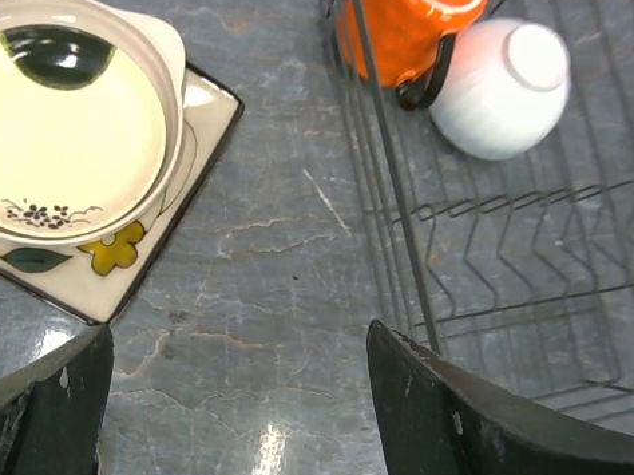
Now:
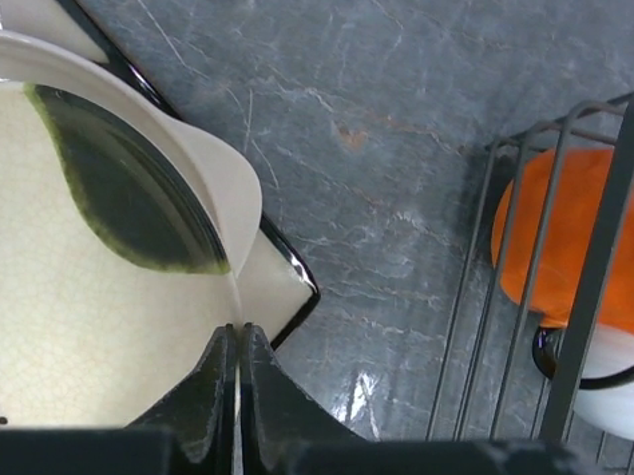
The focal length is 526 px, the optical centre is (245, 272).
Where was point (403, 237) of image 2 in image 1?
[293, 75]
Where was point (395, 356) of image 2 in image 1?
[320, 149]
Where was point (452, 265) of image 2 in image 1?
[335, 86]
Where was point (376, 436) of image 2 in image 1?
[328, 204]
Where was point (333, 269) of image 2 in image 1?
[254, 102]
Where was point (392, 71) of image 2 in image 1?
out of view
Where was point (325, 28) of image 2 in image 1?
out of view
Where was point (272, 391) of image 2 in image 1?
on the gripper
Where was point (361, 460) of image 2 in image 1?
on the gripper
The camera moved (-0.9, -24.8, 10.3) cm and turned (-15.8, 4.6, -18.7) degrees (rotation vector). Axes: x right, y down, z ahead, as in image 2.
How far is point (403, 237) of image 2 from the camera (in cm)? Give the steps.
In image 1: (293, 75)
Lens distortion: small
Corrected for the turn = (293, 75) rotated by (15.8, -4.6, 18.7) degrees = (350, -84)
Parallax in y = -84 - 237 = -321 px
Pixels from centre = -84 - 272 = -356 px
Depth = (focal length · move down - pixels from centre · move ahead) / parallax = (526 · (-24.8) - (-356) · 10.3) / (-321) = (-13044.8 - (-3666.8)) / (-321) = -9378 / (-321) = 29.2 cm
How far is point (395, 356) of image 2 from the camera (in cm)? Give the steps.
In image 1: (320, 149)
Lens distortion: small
Corrected for the turn = (320, 149) rotated by (15.8, -4.6, 18.7) degrees = (347, 14)
Parallax in y = 14 - 356 = -342 px
Pixels from centre = 14 - 272 = -258 px
Depth = (focal length · move down - pixels from centre · move ahead) / parallax = (526 · (-24.8) - (-258) · 10.3) / (-342) = (-13044.8 - (-2657.4)) / (-342) = -10387.4 / (-342) = 30.4 cm
